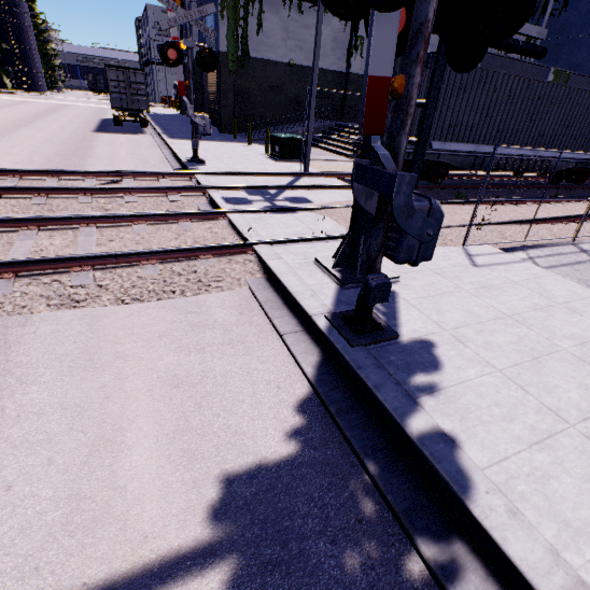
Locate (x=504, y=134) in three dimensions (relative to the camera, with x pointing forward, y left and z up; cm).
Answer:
(1333, -831, 635)

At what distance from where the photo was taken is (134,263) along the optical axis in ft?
19.0

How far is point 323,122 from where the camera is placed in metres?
24.9

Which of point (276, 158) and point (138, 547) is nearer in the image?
point (138, 547)

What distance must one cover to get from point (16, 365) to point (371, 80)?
176 inches

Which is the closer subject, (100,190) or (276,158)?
(100,190)

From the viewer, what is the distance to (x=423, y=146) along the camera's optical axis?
4.77 m

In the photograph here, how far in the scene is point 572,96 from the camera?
13.7m

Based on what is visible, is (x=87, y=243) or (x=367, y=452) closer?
(x=367, y=452)

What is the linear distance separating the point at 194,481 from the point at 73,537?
0.80 meters

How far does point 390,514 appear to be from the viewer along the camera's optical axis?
261 cm

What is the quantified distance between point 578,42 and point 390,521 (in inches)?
1701

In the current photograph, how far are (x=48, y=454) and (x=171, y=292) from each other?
8.98 ft

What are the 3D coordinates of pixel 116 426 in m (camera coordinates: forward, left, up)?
(3.15, 1.59, -1.19)

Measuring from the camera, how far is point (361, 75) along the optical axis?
27422 millimetres

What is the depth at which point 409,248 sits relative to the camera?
3.64 meters

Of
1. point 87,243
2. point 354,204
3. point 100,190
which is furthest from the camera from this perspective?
point 100,190

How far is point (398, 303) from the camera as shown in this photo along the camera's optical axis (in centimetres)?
502

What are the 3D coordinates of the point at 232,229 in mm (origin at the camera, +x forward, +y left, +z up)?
(7579, 1352, 1411)

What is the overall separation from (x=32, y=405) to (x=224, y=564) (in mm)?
2347

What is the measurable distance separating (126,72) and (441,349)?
1014 inches

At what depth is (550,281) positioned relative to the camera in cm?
619

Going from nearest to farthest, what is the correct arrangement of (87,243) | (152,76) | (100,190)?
1. (87,243)
2. (100,190)
3. (152,76)
